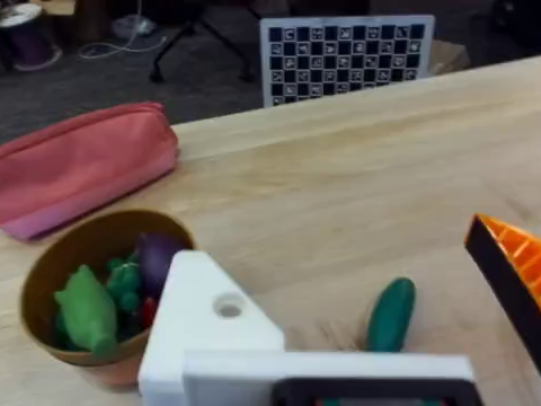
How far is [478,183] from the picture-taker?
502 millimetres

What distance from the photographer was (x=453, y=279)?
16.35 inches

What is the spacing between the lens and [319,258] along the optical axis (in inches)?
17.58

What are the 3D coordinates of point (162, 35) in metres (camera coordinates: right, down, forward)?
(-0.759, -1.183, 2.934)

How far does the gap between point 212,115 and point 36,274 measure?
1940 mm

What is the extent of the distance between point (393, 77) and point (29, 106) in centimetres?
207.4

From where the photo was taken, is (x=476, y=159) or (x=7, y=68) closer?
(x=476, y=159)

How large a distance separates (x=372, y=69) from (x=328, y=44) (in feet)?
0.63

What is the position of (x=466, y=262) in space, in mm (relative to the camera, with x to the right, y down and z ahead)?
(206, 62, 427)

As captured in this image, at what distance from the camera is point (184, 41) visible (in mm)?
2832

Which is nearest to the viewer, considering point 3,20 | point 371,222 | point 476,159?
point 371,222

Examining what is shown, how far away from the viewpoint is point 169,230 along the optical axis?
379mm

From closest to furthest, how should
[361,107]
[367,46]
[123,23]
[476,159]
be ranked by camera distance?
[476,159] → [361,107] → [367,46] → [123,23]

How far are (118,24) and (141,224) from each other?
3.16 meters

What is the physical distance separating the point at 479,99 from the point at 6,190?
64.9 cm

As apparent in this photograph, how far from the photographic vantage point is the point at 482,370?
0.35 metres

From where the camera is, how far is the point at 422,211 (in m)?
0.48

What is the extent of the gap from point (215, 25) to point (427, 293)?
2900 mm

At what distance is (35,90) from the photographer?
2556 mm

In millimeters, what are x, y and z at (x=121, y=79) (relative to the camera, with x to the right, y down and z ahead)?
(-918, -760, 2559)

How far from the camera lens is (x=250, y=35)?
109.80 inches

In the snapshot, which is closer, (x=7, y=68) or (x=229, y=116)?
(x=229, y=116)

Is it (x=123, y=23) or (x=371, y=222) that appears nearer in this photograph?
(x=371, y=222)
